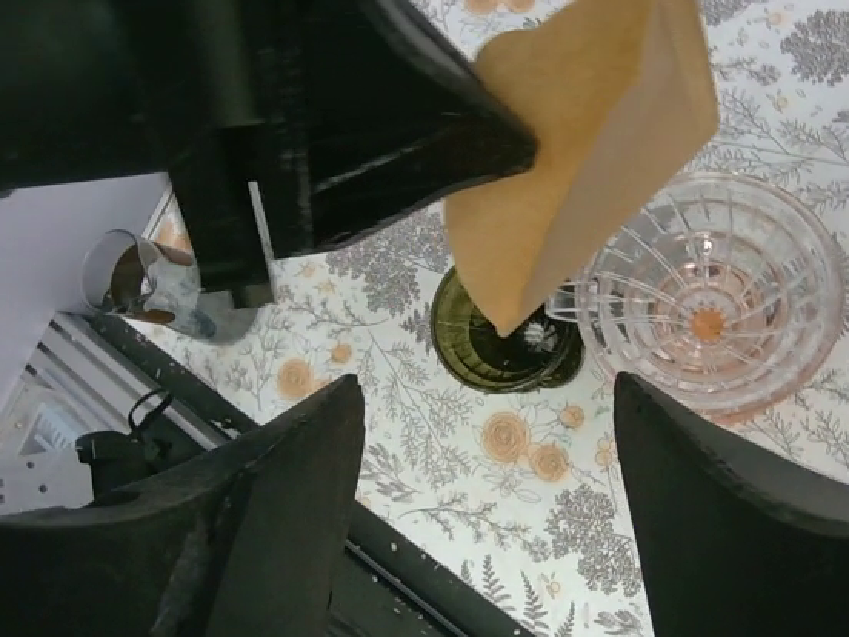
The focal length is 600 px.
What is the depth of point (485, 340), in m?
0.471
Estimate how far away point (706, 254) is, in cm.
29.0
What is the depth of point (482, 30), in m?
0.565
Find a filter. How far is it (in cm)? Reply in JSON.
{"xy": [594, 139], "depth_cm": 16.8}
